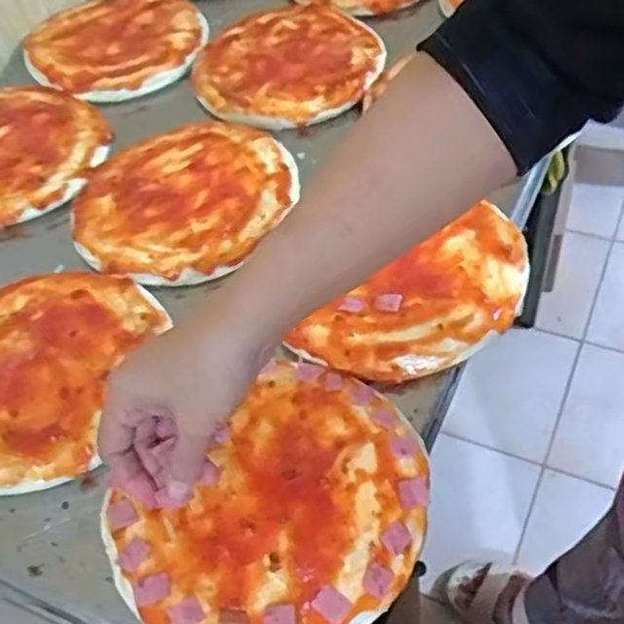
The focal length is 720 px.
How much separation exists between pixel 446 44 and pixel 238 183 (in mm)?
326

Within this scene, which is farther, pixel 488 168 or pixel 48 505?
pixel 48 505

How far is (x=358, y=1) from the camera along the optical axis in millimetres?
841

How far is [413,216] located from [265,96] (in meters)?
0.416

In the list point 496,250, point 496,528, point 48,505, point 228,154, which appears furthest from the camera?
point 496,528

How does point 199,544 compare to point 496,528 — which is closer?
point 199,544

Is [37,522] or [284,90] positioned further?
[284,90]

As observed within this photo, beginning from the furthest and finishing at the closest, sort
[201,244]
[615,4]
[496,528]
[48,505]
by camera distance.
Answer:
[496,528] > [201,244] > [48,505] > [615,4]

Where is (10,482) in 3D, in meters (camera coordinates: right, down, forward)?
(-0.199, 0.112, 0.477)

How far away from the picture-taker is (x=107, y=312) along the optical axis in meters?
0.571

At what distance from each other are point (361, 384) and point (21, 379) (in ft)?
0.816

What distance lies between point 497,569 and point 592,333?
0.570m

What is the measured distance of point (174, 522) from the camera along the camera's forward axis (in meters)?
0.440

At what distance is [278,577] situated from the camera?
0.412m

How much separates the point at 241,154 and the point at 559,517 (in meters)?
0.887

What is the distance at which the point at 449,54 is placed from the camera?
35.3 centimetres

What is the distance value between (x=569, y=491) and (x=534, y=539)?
4.76 inches

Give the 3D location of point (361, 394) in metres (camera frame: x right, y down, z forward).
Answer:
(0.034, 0.056, 0.488)

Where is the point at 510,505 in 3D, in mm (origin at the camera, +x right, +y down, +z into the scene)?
(347, 339, 1248)

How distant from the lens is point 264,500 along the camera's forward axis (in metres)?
0.445

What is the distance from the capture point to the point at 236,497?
17.71 inches

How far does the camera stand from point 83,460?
0.485m

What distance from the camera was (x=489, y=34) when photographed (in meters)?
0.339
